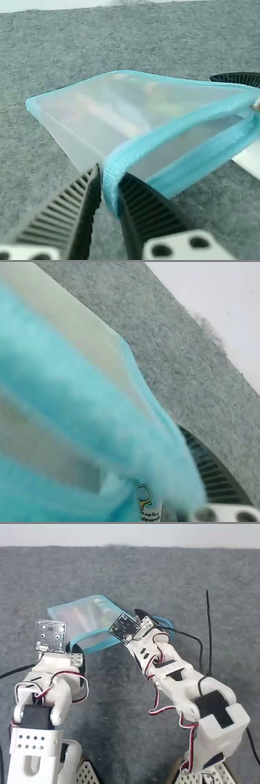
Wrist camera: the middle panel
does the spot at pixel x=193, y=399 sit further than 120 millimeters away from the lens Yes
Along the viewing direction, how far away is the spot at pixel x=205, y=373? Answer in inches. 11.2 inches
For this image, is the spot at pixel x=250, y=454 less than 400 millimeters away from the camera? Yes
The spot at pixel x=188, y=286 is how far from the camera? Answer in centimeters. 30.6 centimeters
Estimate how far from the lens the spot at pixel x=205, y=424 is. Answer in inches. 9.5 inches
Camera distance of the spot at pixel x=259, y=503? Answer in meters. 0.222 meters
